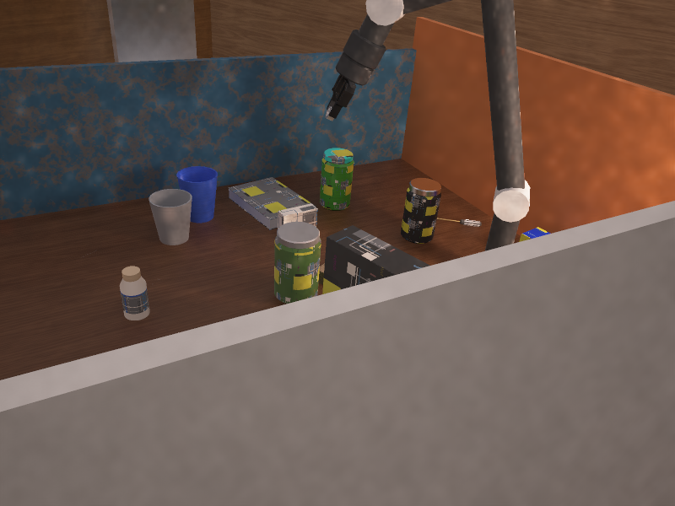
[request] What's the distance to the cup at <199, 191> from the camera position?
[A] 1.928m
[B] 1.257m
[reply] [B] 1.257m
[request] What's the distance to the spot at <542, 289> from the camera position?
[A] 0.403m
[B] 0.877m
[reply] [A] 0.403m
[request] What's the distance to the bottle at <134, 294> from the camera position?
[A] 0.970m
[B] 1.736m
[reply] [A] 0.970m
[request] What's the distance to the jar at <421, 210> from the camera position?
[A] 0.871m
[B] 0.606m
[C] 1.251m
[D] 0.422m
[reply] [C] 1.251m
